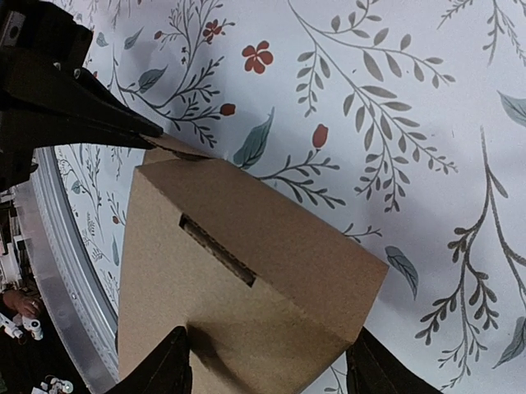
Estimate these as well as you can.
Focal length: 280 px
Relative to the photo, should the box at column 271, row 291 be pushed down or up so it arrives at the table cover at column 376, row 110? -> up
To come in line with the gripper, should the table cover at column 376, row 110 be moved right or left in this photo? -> left
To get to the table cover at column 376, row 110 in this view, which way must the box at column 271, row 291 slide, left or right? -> right
